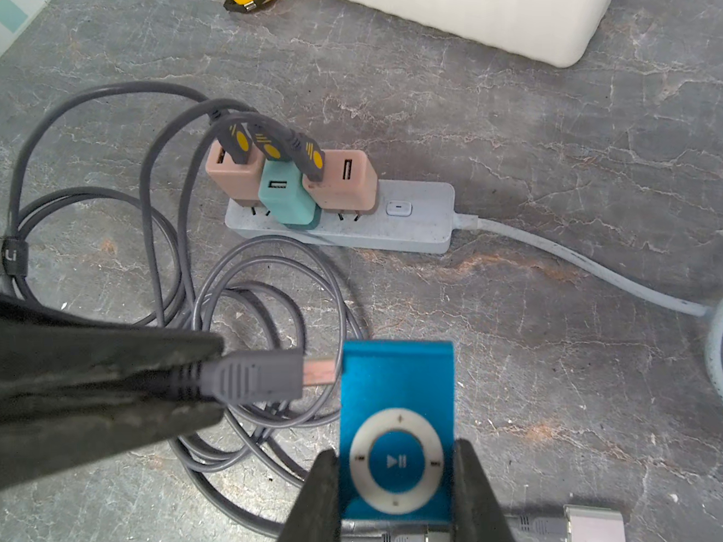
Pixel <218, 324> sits 12 inches from the camera.
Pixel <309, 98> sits 13 inches from the camera.
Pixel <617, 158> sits 10 inches from the camera.
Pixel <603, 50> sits 11 inches from the camera.
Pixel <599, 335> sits 9 inches from the camera.
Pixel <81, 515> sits 11 inches from the camera.
